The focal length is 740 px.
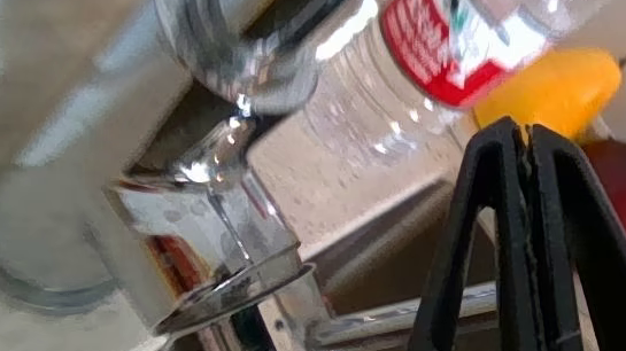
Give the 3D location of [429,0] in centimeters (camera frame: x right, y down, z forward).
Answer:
(4.7, -7.1, 29.8)

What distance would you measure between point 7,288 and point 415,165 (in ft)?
0.71

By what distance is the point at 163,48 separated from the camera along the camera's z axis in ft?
0.57

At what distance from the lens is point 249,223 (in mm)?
191

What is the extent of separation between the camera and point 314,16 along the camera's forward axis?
0.542 ft

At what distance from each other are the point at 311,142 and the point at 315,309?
0.17 metres

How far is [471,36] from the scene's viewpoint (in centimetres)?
29.0

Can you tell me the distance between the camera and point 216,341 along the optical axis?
182mm

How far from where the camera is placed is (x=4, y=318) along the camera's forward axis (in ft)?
0.74

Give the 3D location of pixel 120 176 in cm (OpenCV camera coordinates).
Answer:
(-4.5, 0.0, 19.0)

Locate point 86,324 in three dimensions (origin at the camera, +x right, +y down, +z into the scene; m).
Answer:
(-0.067, 0.045, 0.239)

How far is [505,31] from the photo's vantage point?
0.932 ft

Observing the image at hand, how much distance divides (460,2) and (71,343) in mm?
182

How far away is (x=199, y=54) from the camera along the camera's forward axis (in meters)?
0.17

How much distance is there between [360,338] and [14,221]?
0.339 ft

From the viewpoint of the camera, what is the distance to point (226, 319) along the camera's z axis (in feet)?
0.60
